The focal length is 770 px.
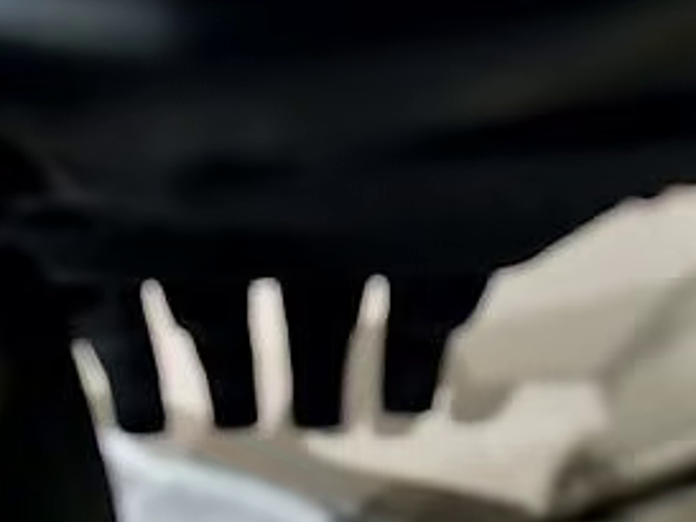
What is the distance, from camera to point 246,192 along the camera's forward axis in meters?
0.06

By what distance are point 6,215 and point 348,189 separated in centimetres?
2.8

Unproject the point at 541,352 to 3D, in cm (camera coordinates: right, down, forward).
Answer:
(5.3, 2.5, 21.1)

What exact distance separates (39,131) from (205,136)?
0.45 inches

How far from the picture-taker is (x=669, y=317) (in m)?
0.19

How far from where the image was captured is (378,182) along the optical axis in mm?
65

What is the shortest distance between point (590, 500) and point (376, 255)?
15.3 cm

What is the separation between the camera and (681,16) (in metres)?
0.06

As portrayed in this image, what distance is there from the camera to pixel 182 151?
58 mm

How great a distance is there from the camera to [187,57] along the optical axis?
0.166 feet

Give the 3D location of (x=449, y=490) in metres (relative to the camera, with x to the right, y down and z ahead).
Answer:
(0.030, 0.067, 0.219)

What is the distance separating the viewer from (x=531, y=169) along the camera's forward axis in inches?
2.57

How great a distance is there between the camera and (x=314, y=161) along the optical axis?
0.06 m

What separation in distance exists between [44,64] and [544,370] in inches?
7.11

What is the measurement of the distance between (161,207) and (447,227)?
0.03 m

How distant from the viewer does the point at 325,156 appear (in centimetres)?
6.1

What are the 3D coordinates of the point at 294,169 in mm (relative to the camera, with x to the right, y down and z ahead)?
(-4, -7, 62)
